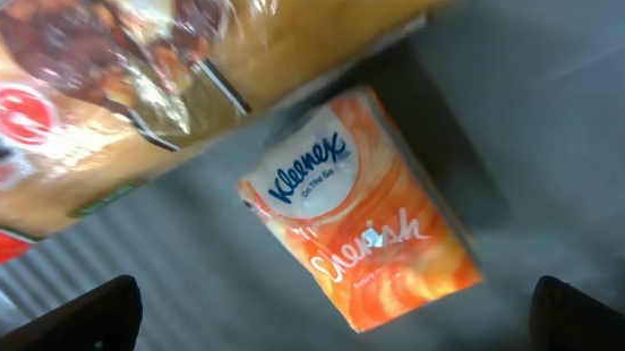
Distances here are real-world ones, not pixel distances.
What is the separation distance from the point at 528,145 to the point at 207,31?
113 millimetres

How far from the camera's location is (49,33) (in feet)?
0.325

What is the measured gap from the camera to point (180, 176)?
0.516ft

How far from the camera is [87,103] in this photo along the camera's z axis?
109 mm

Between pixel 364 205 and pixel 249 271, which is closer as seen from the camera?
pixel 364 205

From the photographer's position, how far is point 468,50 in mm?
121

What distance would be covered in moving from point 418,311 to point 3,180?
165mm

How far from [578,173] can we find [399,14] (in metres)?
0.089

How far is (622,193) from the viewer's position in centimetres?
12.6

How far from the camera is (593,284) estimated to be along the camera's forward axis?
0.138 m

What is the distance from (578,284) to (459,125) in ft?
0.267

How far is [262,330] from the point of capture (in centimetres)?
18.3

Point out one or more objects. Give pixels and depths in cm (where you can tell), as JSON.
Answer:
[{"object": "clear-wrapped bag", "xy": [137, 53]}, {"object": "orange Kleenex tissue pack", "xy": [357, 229], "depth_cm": 12.0}]

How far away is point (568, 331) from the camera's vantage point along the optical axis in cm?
7.1

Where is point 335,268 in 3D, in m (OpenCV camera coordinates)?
(0.008, 0.032, 0.126)

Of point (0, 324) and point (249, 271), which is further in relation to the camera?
point (0, 324)

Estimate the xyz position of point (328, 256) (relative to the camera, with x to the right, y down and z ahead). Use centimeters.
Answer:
(0.6, 2.7, 12.5)
